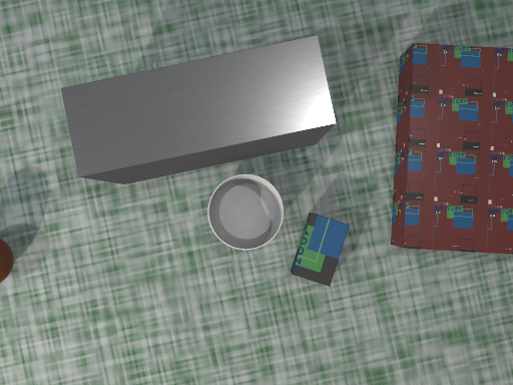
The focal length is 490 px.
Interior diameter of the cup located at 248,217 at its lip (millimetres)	75
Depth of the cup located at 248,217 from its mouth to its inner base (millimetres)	51
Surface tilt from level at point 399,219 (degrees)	90
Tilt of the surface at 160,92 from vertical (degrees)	90
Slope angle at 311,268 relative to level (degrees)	0
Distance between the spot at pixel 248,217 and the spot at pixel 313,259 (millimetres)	85
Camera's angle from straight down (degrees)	1
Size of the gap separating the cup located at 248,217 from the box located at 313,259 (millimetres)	30
